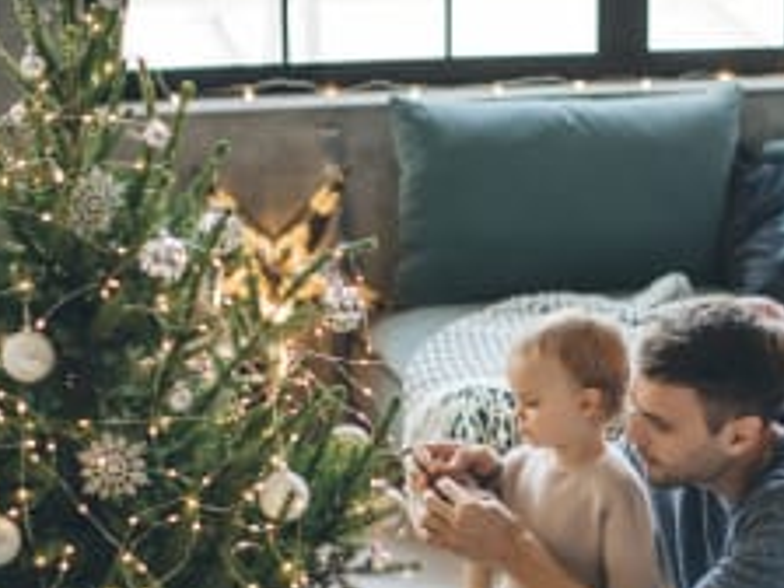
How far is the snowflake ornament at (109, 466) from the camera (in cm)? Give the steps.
Edges: (79, 465), (147, 465)
Actual size: about 7.6 cm
Size in the image = 147 - 79 = 68 px
Focal length: about 2480 px
Depth = focal length * actual size / size in the image = 2480 * 7.6 / 68 = 277.2 cm
